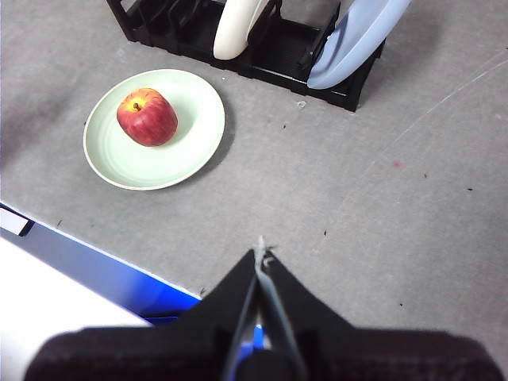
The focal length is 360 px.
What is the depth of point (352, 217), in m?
0.44
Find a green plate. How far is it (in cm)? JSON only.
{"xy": [128, 164], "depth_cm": 49.4}
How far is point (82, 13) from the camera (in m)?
0.64
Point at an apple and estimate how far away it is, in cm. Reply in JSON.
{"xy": [145, 115], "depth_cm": 44.9}
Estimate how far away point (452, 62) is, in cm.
52.3
